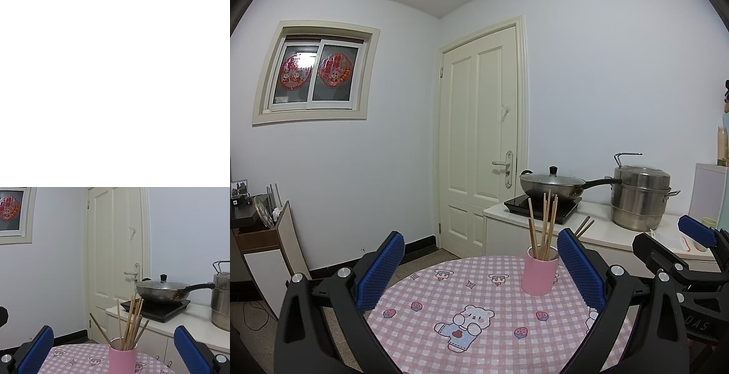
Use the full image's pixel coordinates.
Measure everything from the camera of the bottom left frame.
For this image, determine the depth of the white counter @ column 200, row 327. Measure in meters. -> about 0.558 meters
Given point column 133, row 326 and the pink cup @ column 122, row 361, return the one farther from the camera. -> point column 133, row 326
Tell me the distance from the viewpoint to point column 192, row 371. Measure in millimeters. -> about 76 millimeters
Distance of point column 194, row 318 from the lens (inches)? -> about 26.2 inches
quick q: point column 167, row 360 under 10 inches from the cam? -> nope
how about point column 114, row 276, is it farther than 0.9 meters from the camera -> yep
